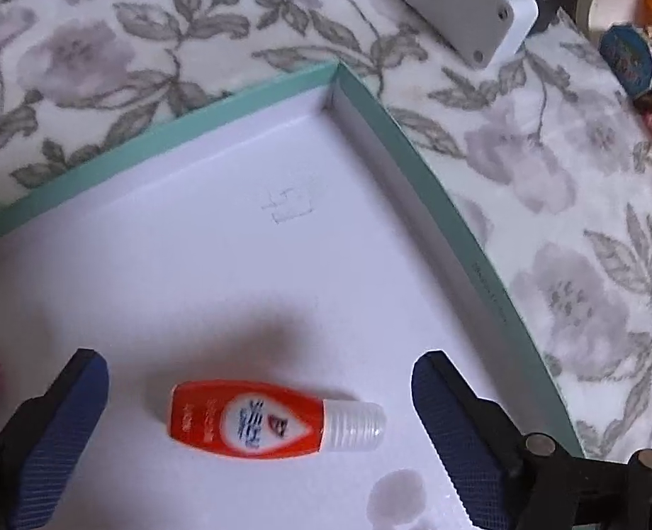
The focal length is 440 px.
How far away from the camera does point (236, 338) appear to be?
0.534 ft

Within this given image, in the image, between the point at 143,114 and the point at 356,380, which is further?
the point at 143,114

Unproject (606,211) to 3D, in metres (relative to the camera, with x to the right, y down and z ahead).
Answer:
(0.158, -0.025, 0.206)

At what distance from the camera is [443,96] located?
0.693ft

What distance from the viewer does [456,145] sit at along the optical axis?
203 millimetres

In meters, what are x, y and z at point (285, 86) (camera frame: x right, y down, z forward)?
(-0.015, -0.074, 0.170)

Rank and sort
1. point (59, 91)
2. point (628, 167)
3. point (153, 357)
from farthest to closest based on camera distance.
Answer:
point (628, 167)
point (59, 91)
point (153, 357)

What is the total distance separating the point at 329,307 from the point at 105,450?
105 millimetres

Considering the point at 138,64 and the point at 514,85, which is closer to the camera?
the point at 138,64

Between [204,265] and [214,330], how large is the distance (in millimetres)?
27

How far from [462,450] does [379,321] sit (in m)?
0.092

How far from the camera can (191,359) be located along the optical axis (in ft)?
0.519

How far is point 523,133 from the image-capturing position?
21.2cm

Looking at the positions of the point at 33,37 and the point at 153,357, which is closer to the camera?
the point at 153,357

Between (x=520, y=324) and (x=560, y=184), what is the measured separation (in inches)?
3.84

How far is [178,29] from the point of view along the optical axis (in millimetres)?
204

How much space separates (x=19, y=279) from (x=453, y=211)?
183 mm

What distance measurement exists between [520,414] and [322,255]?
0.110m

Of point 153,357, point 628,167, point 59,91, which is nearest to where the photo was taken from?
point 153,357

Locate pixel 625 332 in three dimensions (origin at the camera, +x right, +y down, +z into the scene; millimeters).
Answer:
(158, 37, 187)

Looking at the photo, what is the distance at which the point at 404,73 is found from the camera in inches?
8.35

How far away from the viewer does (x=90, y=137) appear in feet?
0.590

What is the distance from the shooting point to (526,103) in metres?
0.219
